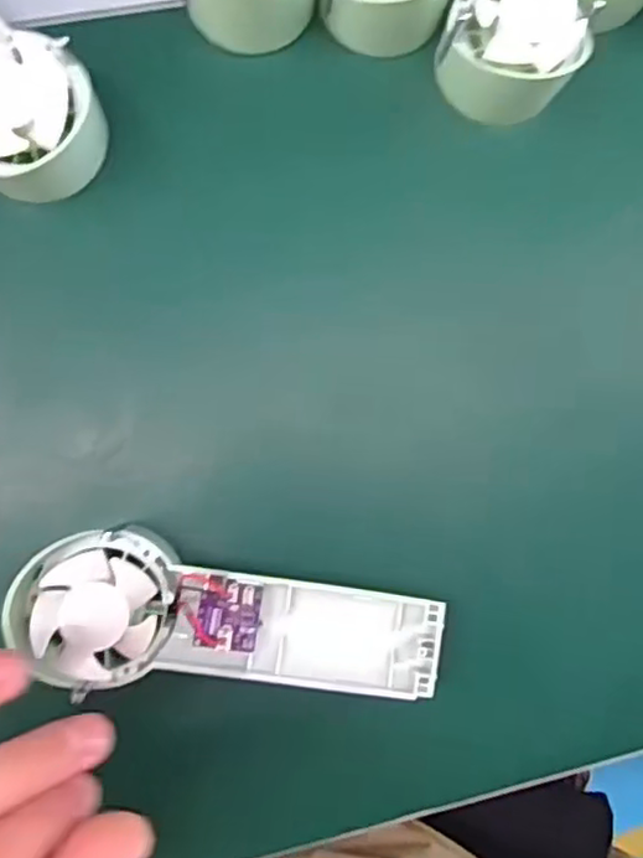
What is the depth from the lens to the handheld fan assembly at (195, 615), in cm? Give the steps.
Opposite edges: (1, 610), (444, 618)
Physical size across the view ≈ 18.2 cm
Size in the image = sqrt((444 - 1)^2 + (618 - 610)^2) = 443 px
Focal length ≈ 750 px
Distance from the camera = focal length * physical size / size in the image = 750 * 18.2 / 443 = 30.8 cm
